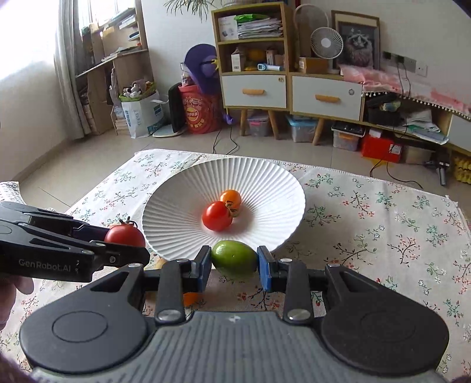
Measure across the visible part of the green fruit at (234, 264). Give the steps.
Real size ≈ 2.5 cm
Endpoints: (234, 240), (234, 279)
Size in the image = 279 − 240 = 39 px
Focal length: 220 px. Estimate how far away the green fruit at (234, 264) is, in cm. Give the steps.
Distance from the camera = focal length × real size ÷ size in the image = 220 × 2.5 ÷ 39 = 14.1 cm
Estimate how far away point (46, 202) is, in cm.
105.3
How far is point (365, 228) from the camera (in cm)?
26.3
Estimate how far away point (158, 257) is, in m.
0.266
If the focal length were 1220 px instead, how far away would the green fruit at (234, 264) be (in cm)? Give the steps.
Distance from the camera = focal length × real size ÷ size in the image = 1220 × 2.5 ÷ 39 = 78.2 cm
